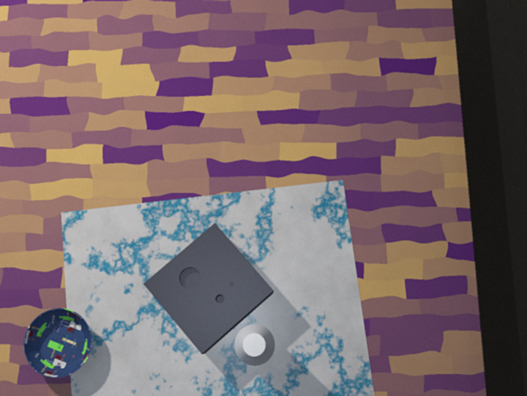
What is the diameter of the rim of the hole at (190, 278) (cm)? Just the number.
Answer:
3.3
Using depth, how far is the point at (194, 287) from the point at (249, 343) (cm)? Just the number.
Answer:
18.1
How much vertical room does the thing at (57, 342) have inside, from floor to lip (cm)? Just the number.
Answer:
2.4
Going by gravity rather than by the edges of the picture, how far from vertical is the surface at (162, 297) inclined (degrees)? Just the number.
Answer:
90
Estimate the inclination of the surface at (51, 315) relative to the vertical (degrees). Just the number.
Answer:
34
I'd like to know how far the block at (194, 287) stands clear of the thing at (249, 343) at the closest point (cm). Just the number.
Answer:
1.4
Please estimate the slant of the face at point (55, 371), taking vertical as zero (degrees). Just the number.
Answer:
35
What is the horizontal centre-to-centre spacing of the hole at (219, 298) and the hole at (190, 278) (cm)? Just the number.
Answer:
5.6
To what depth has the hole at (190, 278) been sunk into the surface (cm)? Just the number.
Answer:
0.8
